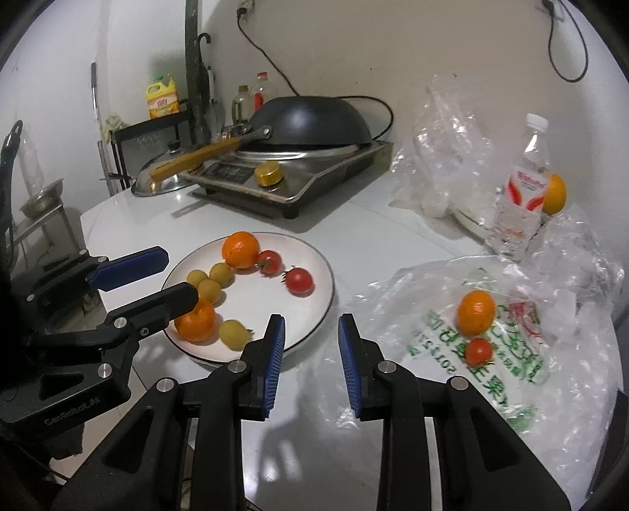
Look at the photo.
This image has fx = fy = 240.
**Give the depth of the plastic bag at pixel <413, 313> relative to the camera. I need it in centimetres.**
21.5 cm

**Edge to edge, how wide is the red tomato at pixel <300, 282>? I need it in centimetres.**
2.7 cm

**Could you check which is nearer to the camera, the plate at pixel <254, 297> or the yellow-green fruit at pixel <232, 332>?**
the yellow-green fruit

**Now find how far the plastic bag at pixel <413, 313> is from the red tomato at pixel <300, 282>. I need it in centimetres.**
11.5 cm

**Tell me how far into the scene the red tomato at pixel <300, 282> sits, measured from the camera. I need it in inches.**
9.3 in

